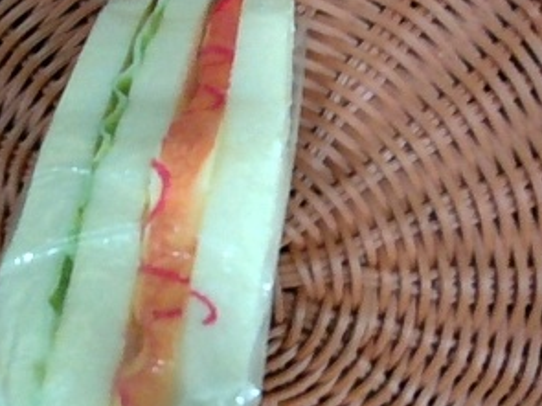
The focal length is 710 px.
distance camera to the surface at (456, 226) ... 20.3 cm.
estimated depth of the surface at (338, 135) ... 19.9 cm.
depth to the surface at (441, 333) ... 20.8 cm.
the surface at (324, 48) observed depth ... 19.5 cm.
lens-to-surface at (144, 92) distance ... 15.2 cm.
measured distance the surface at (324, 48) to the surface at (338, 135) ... 2.4 cm.
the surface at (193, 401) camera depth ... 12.1 cm.
